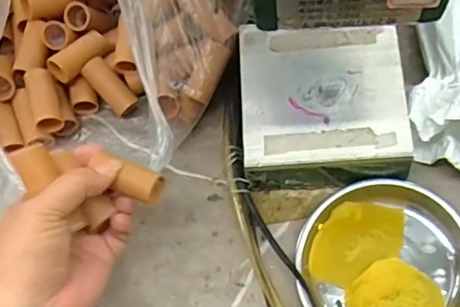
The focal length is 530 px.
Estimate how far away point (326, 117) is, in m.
0.39
